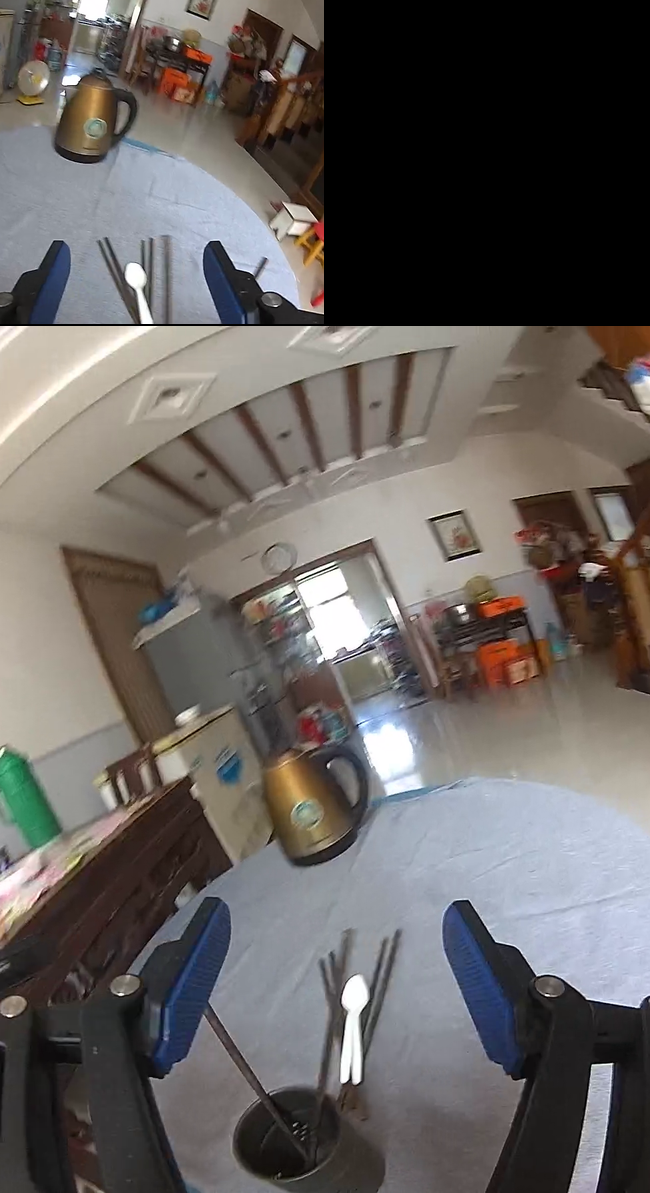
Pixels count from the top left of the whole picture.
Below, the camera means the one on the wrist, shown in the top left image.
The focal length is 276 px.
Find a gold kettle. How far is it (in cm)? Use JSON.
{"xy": [92, 117], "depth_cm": 65.5}
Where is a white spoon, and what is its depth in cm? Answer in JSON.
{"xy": [142, 300], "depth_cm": 39.8}
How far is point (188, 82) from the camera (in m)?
4.20
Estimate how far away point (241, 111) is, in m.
4.73
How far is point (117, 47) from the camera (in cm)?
449.3
